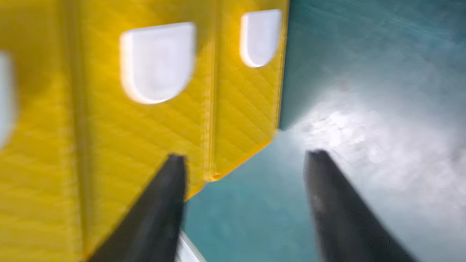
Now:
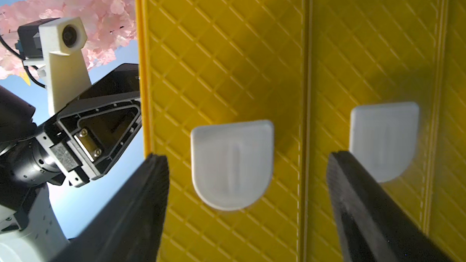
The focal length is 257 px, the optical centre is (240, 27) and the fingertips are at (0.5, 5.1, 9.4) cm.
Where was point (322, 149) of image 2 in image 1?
[93, 84]
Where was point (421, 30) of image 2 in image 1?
out of view
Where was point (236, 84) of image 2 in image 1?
out of view
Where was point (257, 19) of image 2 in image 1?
out of view
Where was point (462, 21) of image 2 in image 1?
out of view
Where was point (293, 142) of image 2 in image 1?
[47, 80]
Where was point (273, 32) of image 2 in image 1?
out of view
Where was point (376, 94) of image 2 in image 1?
[156, 18]
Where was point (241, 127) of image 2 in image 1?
out of view
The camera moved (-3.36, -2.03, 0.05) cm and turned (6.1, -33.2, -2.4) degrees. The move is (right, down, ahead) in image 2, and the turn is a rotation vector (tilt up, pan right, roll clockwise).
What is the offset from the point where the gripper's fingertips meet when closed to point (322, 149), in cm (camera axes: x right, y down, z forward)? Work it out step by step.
Match in image 1: (93, 84)
Lens distortion: small
Corrected for the turn = (93, 84) rotated by (-6.1, 33.2, 2.4) degrees = (252, 102)
Disparity in x = 252 - 322 = -70 px
Pixels from centre = 252 - 240 = 12 px
Depth = (focal length * move right - pixels from centre * move ahead) / disparity = (257 * (-3.36) - 12 * 0.05) / (-70) = (-863.52 - 0.6) / (-70) = -864.12 / (-70) = 12.3 cm
Right of the camera ~ 4.0 cm
Down from the camera ~ 5.5 cm
From the fingertips = (right, down, depth) - fingertips = (4.0, 5.5, 12.3) - (0.5, 5.1, 9.4) = (3.5, 0.4, 2.9) cm
Between the fingers? no
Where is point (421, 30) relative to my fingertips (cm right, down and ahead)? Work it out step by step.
Match in image 1: out of view, so can't triangulate
Depth by eye ~ 12.1 cm
Right of the camera = (x - centre x) * depth / focal length = (421 - 240) * 12.1 / 257 = 8.5 cm
Down from the camera = (y - centre y) * depth / focal length = (30 - 27) * 12.1 / 257 = 0.1 cm
From the fingertips = (right, down, depth) - fingertips = (8.5, 0.1, 12.1) - (0.5, 5.1, 9.4) = (8.0, -5.0, 2.7) cm
Between the fingers? no
